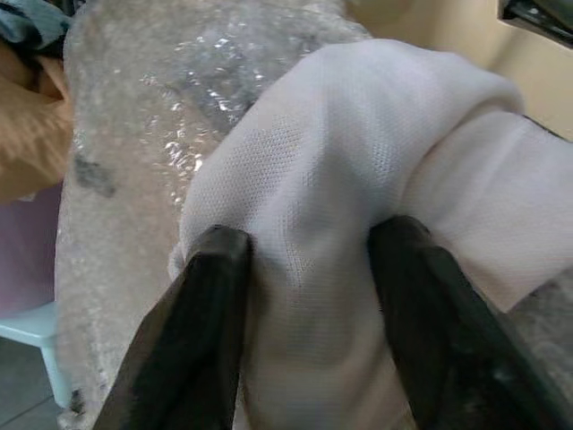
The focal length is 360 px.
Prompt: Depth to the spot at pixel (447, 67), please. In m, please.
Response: around 0.103 metres

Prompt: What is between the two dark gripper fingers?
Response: A pale piece of fabric

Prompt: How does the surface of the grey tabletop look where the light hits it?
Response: It looks mottled and shiny, with small bright glints.

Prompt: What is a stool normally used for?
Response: Sitting on

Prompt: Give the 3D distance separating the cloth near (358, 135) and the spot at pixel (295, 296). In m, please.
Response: around 0.041 metres

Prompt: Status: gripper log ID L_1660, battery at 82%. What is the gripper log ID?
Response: L_1660

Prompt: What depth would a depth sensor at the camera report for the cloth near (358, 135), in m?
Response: around 0.088 metres

